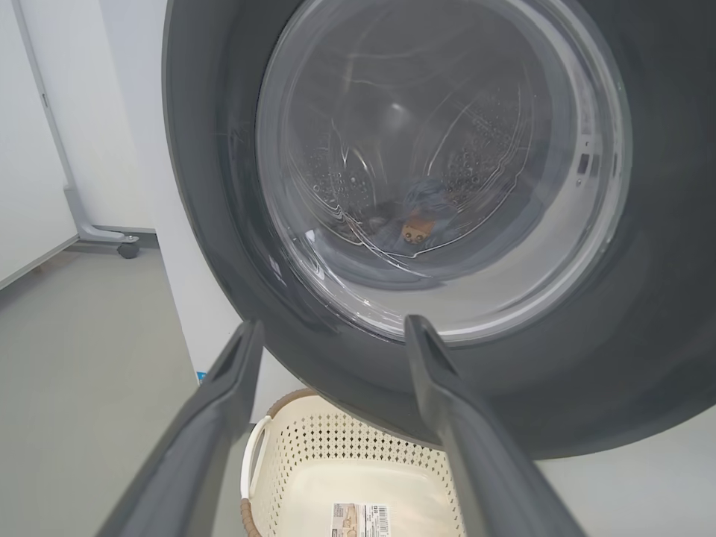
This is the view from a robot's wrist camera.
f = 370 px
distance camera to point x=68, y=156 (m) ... 0.882
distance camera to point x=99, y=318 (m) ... 0.800
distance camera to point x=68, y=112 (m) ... 0.826
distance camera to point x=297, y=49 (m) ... 0.339
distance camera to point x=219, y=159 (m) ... 0.364
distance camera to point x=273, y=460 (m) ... 0.465
